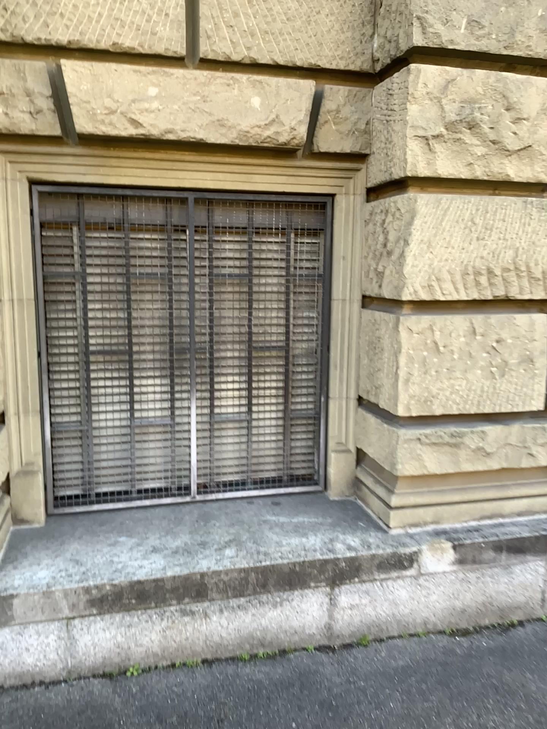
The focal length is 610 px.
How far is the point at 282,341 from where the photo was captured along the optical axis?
3.17m

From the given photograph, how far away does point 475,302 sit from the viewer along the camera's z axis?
2684mm

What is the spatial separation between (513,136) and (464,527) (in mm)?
1759

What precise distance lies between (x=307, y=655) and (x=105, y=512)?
1141 millimetres

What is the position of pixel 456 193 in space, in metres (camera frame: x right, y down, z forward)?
(0.78, -0.69, 2.58)

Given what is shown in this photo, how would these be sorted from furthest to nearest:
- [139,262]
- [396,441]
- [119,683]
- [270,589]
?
[139,262]
[396,441]
[270,589]
[119,683]

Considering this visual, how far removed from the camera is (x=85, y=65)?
2479 mm

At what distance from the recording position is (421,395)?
2682 millimetres

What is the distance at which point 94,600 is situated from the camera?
236 cm

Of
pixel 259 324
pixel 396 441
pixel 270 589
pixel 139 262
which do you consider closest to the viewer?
pixel 270 589

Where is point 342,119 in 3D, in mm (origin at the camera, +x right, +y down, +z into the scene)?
(321, -1093, 2803)

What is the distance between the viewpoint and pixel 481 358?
2.72m

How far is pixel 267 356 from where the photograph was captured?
3.16m

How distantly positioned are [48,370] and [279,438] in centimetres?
121

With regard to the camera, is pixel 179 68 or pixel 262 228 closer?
pixel 179 68

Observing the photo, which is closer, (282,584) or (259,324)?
(282,584)

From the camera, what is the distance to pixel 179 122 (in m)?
2.56

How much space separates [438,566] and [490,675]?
17.9 inches

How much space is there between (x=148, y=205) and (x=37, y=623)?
6.03 ft

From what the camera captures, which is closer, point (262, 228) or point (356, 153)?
point (356, 153)

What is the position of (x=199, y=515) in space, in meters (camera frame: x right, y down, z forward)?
(-0.35, 0.76, 2.90)

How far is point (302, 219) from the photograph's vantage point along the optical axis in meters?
3.06

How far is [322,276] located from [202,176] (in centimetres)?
80
